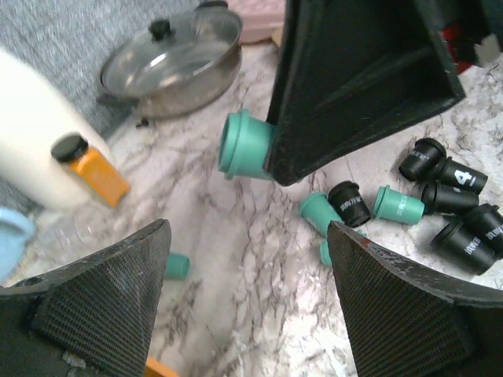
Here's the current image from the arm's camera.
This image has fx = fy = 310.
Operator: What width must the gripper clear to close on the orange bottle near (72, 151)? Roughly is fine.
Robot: 38 millimetres or so.
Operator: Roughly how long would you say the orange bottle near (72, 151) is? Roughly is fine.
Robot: Around 108 millimetres long.
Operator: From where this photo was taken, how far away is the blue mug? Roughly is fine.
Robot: That's 418 millimetres.
